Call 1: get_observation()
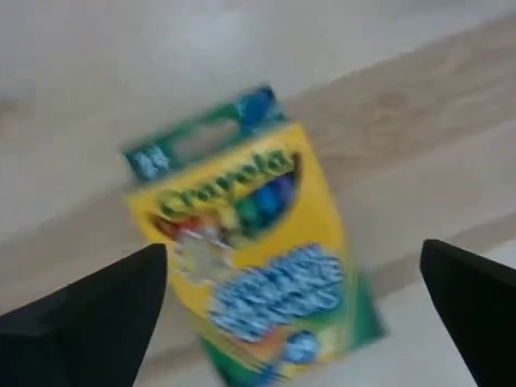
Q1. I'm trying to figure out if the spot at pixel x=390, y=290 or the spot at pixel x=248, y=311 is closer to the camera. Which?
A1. spot at pixel x=248, y=311

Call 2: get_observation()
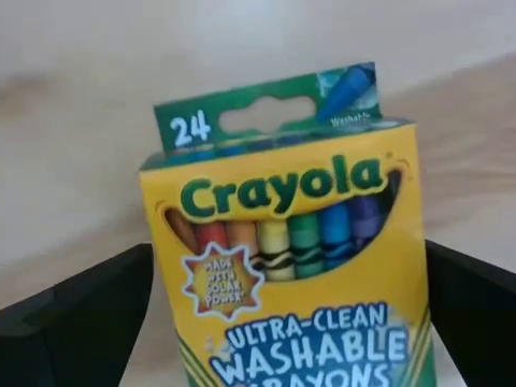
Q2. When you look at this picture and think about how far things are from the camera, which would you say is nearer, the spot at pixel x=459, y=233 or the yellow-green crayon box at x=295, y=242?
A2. yellow-green crayon box at x=295, y=242

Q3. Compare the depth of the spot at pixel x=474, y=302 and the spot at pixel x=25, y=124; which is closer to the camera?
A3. spot at pixel x=474, y=302

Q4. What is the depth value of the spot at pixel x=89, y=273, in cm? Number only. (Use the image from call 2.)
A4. 8.1

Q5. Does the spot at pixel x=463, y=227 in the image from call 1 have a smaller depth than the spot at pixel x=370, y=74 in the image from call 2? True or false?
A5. False

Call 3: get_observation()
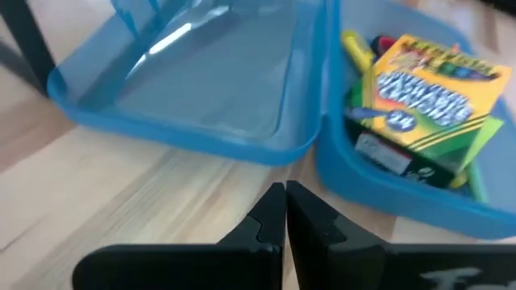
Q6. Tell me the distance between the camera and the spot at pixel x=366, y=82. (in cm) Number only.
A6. 16.3

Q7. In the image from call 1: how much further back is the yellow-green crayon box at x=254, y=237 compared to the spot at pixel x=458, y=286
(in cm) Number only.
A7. 4.9

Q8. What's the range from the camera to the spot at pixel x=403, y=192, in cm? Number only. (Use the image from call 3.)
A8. 12.8

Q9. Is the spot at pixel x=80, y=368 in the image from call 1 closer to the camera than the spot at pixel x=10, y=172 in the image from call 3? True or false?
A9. True

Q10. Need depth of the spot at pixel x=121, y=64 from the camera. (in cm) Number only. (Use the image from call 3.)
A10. 17.3

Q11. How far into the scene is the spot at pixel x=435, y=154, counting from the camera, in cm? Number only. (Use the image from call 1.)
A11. 16.7

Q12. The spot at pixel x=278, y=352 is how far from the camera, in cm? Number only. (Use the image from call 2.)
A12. 9.1

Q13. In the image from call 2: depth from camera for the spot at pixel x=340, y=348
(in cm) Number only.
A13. 9.2

